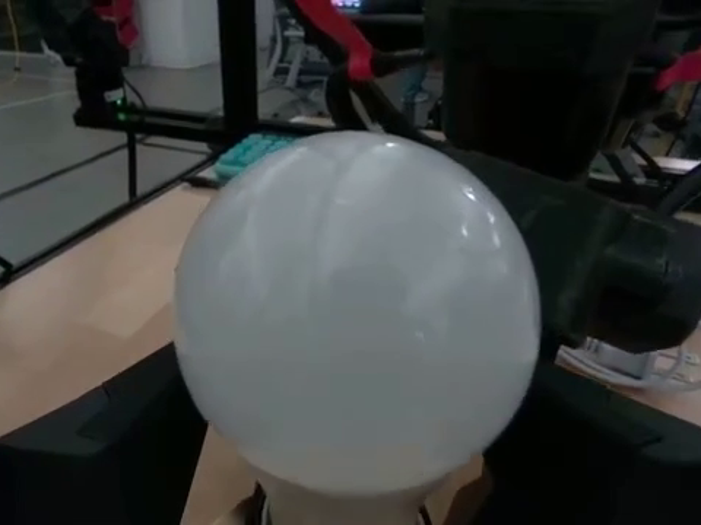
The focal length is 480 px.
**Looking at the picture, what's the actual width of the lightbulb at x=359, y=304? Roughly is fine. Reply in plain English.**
Best guess: 47 millimeters.

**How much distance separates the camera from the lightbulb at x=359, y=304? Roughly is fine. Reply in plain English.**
54 millimeters from the camera.

